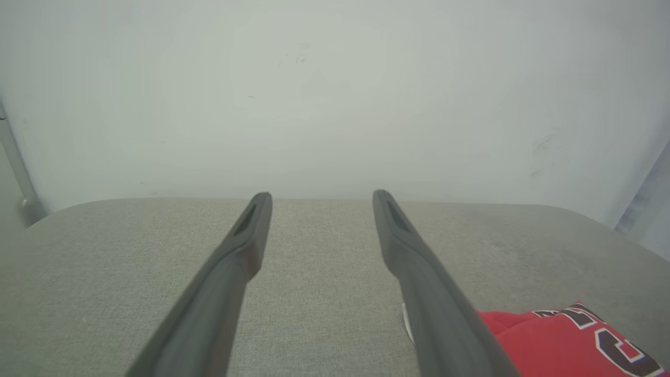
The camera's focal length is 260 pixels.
The z-distance from the camera to point (569, 94) is 70 cm.
The z-distance from the camera to point (206, 55) is 54 cm.
The range from the camera to point (225, 126) is 61 cm.
The distance from point (569, 94) to point (206, 55) is 95 cm.
Point (55, 90) appears at a camera distance of 53 cm.
The distance between the camera and point (507, 292) comes out to 31 cm.
